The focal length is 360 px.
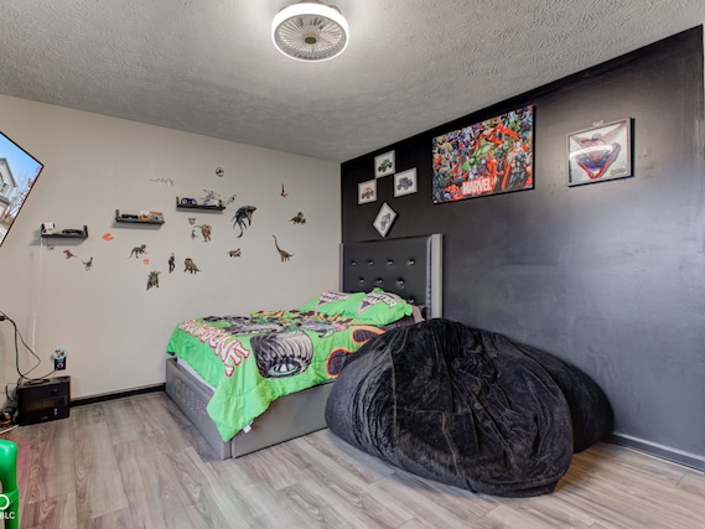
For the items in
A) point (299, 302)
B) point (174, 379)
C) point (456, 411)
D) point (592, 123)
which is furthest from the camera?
point (299, 302)

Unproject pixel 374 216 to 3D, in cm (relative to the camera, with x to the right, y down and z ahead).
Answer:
(26, -56, 419)

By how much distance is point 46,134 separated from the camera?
2.97 metres

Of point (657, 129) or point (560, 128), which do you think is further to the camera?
point (560, 128)

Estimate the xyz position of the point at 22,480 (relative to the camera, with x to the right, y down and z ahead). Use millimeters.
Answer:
(-1783, 1166, 1983)

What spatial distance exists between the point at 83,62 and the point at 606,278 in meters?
3.68

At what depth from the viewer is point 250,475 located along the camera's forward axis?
205 cm

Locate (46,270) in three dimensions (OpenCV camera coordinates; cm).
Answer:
(-248, 5, 297)

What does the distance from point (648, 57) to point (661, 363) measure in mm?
1859

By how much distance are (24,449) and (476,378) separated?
291cm

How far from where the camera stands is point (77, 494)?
1.87 m

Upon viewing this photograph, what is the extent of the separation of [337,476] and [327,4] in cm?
252

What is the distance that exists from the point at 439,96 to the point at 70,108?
303 cm

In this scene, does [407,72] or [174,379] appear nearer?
[407,72]

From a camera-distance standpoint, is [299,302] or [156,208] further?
[299,302]

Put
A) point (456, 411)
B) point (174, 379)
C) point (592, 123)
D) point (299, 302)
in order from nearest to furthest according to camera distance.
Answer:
point (456, 411) → point (592, 123) → point (174, 379) → point (299, 302)

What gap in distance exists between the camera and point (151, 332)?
3.40m

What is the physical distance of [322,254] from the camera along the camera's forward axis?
455 cm

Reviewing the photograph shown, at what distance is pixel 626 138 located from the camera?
2290mm

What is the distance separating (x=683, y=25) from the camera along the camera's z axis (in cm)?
203

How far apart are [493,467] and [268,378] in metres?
1.39

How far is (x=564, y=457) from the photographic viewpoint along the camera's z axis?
6.05 feet

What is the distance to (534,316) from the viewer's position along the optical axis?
8.97 feet
